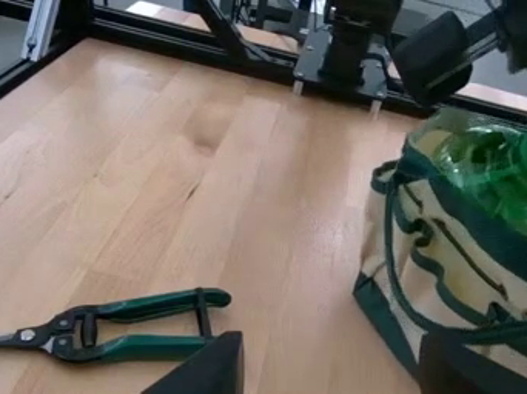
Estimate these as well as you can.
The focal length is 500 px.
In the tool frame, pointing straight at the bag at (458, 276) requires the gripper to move down.
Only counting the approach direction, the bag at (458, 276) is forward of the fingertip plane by 170 millimetres.
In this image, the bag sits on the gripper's right.
